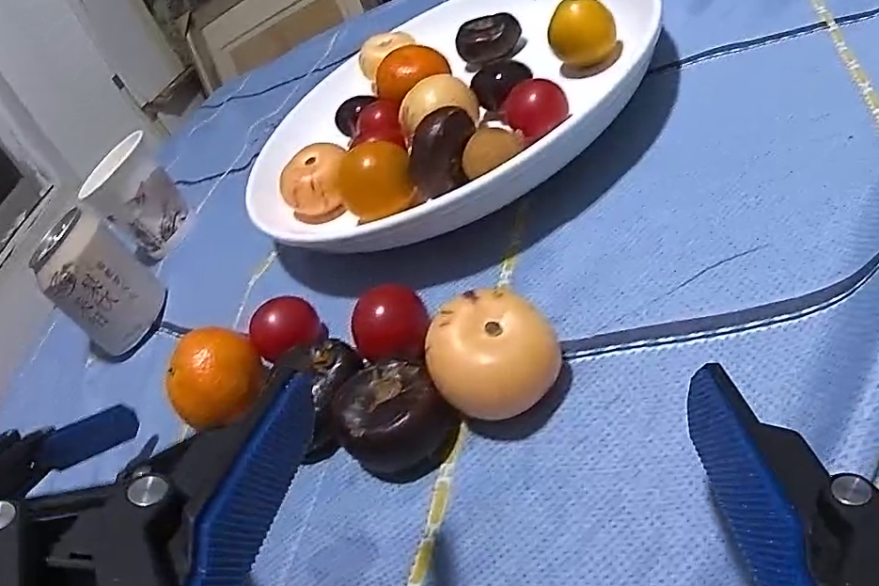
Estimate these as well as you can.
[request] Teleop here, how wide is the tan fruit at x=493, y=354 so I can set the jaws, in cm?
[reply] 4 cm
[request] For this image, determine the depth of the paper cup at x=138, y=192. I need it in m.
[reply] 0.37 m
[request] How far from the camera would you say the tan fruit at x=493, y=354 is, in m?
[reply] 0.16 m
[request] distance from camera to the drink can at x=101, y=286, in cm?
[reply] 29 cm
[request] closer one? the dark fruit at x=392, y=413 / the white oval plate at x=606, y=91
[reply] the dark fruit
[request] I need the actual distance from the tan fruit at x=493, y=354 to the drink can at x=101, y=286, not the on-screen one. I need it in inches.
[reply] 11 in
